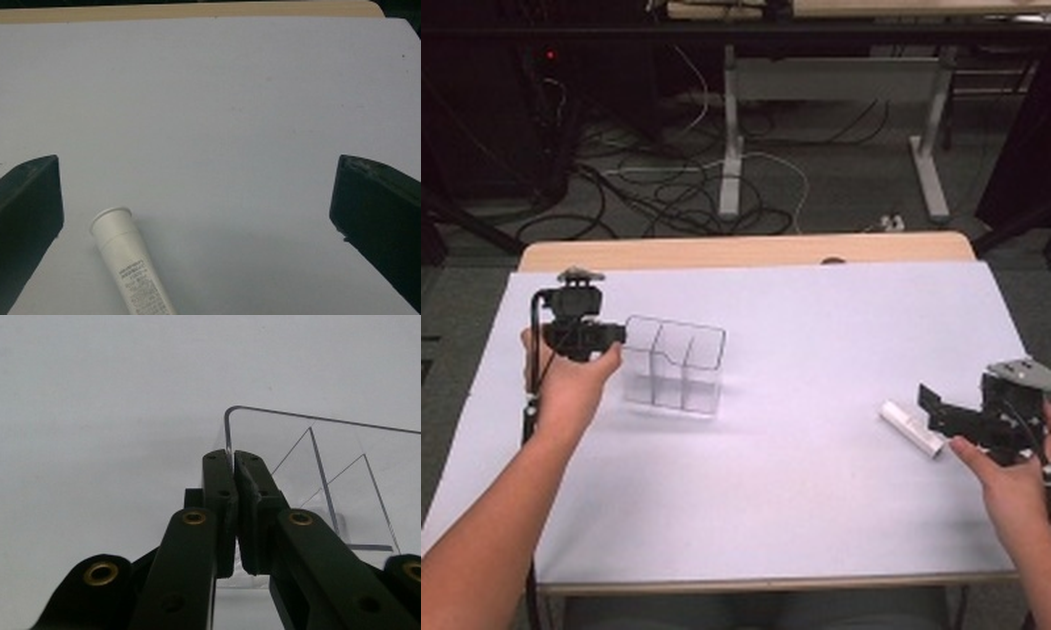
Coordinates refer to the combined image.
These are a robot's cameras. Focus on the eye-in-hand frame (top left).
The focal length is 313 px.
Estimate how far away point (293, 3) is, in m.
0.414
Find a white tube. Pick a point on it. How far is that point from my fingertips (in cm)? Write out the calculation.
Where the fingertips would meet: pixel (191, 168), depth ≈ 11.2 cm
White tube: pixel (132, 263), depth ≈ 15.7 cm
Forward = object depth − fingertip depth = 15.7 − 11.2 = 4.5 cm
Right of the fingertips ≈ -2.6 cm
Down from the fingertips ≈ 5.1 cm
Distance = √(forward² + right² + down²) = √(4.5² + (-2.6)² + 5.1²) = 7.3 cm
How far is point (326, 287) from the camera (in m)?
0.161
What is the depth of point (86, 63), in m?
0.341
